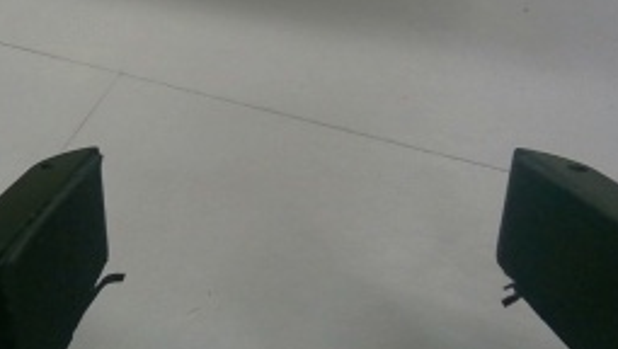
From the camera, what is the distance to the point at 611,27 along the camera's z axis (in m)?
0.188

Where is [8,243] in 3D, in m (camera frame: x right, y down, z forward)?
(-0.039, 0.009, 0.065)

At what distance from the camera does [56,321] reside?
78 mm

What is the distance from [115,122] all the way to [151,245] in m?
0.047

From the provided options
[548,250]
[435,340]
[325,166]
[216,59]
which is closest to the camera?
[548,250]

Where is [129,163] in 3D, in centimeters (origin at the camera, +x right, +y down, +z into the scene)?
(-5.3, -0.3, 15.2)

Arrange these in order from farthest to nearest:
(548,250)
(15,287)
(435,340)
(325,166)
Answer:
1. (325,166)
2. (435,340)
3. (548,250)
4. (15,287)

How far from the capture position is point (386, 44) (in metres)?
0.182

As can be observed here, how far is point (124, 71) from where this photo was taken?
0.174m

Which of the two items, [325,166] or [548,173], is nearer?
[548,173]

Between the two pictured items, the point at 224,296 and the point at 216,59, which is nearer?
the point at 224,296

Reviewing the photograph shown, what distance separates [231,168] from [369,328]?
5.8 centimetres

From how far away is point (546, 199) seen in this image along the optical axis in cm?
8.6

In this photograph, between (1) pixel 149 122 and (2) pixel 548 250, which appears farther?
(1) pixel 149 122

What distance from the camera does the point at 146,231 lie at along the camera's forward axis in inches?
5.48

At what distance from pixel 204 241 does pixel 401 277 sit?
5.1cm

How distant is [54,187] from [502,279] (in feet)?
0.344

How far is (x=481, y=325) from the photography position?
5.02 inches

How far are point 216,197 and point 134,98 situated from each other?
0.049 metres

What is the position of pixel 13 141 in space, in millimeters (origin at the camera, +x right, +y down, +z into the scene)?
(-93, -10, 157)

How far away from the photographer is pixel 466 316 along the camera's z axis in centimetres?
12.9

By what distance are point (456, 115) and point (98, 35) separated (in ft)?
0.420

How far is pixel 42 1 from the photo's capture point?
0.648 feet
